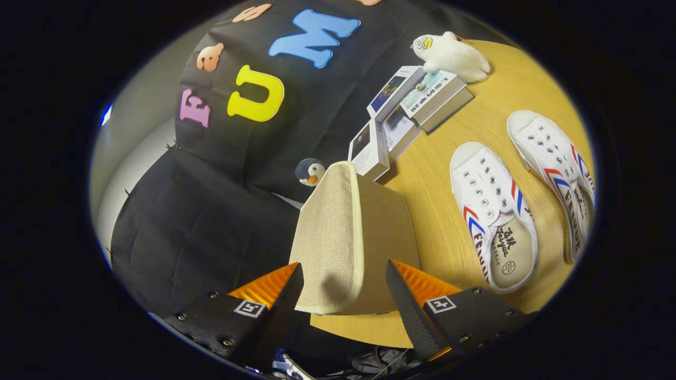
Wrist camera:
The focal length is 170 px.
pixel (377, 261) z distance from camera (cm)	19
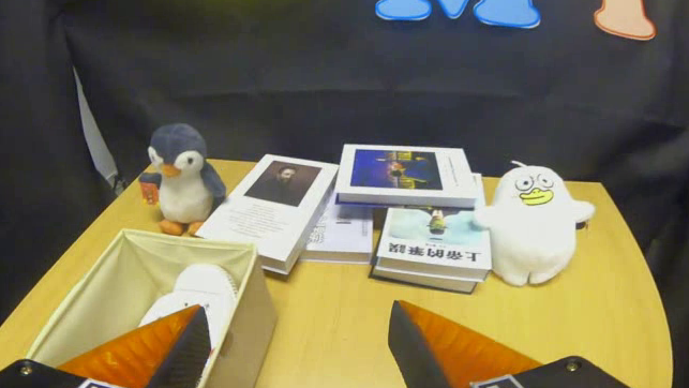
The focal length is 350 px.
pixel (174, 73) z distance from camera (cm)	81
